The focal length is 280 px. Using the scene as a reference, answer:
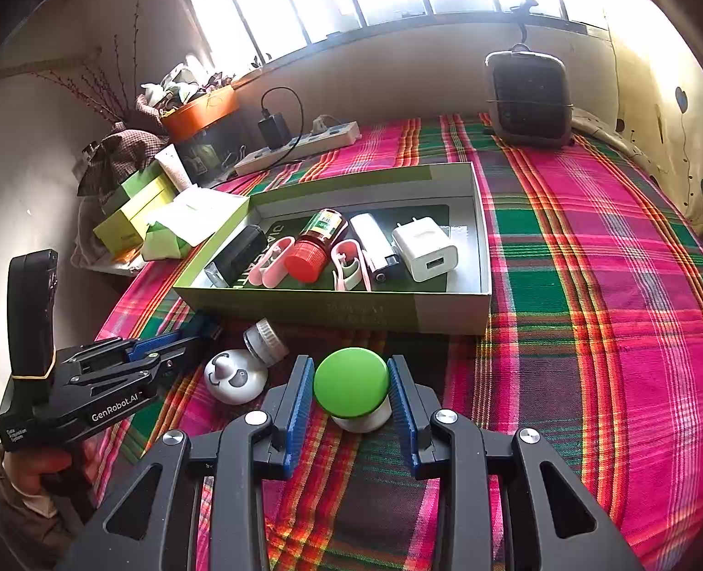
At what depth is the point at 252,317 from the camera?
20.2 centimetres

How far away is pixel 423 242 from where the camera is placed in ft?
0.58

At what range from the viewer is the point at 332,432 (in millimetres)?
132

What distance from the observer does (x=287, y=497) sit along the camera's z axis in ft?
0.36

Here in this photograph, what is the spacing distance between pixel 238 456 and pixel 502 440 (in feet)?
0.25

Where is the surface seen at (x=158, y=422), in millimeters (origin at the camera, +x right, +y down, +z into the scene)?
(-151, 106, 162)

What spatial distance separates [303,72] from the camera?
513 millimetres

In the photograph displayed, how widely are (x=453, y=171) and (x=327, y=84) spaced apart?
19.22 inches

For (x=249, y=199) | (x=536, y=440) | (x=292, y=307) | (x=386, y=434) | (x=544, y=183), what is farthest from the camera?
(x=249, y=199)

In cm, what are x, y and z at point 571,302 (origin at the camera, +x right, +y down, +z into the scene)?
(13.7, 0.9, 13.6)

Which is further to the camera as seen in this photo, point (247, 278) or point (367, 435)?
point (247, 278)

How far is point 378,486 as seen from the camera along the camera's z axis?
106 mm

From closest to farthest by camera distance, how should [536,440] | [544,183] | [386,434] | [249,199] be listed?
1. [536,440]
2. [386,434]
3. [544,183]
4. [249,199]

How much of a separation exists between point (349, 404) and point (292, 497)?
6.6cm

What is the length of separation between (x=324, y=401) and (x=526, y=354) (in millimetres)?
107

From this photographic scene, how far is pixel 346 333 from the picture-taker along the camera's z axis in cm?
17.4

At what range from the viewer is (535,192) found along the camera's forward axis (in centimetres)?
21.8

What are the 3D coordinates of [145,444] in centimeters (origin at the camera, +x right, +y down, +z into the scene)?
(-16.2, 12.4, 15.0)

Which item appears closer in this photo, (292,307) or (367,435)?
(367,435)

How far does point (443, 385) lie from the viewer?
133 mm

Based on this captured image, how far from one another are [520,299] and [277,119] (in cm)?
51.6

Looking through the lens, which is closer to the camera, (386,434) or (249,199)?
(386,434)
